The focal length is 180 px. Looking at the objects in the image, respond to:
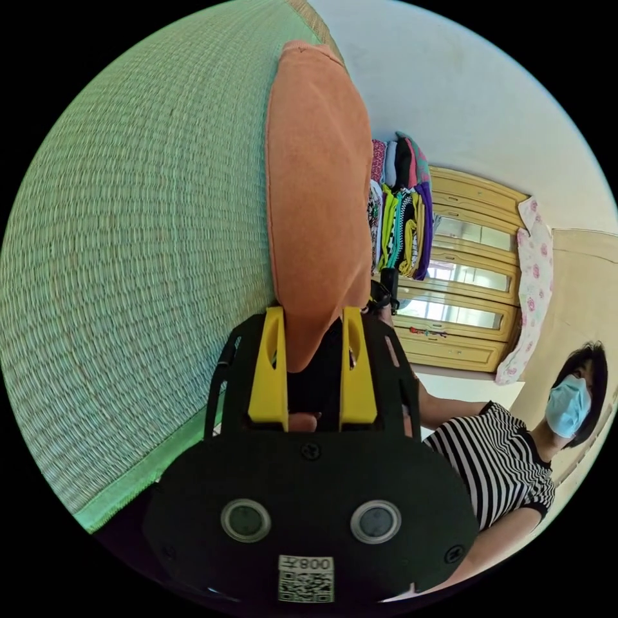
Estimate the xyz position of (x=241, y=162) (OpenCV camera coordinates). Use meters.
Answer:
(-0.071, -0.153, 0.136)

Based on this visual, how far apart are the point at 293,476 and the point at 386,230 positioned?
899 millimetres

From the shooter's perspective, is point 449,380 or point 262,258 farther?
point 449,380

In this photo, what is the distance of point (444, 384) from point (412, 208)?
2.01m

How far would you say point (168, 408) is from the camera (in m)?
0.10

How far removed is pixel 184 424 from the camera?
0.347ft

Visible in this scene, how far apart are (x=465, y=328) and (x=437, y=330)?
0.35 meters

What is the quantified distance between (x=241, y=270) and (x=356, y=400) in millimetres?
154

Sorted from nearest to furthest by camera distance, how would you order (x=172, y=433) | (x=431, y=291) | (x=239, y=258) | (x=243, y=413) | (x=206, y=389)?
(x=243, y=413)
(x=172, y=433)
(x=206, y=389)
(x=239, y=258)
(x=431, y=291)

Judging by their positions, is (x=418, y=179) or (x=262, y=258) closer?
(x=262, y=258)

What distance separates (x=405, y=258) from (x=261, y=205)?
76.9 centimetres

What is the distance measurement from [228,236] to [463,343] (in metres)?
2.36

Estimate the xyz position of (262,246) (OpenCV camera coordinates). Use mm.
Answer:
(-55, -78, 197)

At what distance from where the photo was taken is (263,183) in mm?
175

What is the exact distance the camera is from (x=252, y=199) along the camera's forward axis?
0.17 metres

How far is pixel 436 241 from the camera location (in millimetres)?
1458

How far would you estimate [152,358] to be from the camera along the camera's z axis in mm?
89

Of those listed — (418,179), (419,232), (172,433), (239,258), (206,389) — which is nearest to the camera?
(172,433)

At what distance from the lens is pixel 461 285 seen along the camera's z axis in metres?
1.49

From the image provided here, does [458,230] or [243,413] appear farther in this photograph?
[458,230]

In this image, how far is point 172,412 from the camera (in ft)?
0.32

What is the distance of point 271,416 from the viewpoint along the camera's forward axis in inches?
2.47

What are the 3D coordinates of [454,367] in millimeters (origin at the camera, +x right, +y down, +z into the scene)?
(1726, 633, 1702)
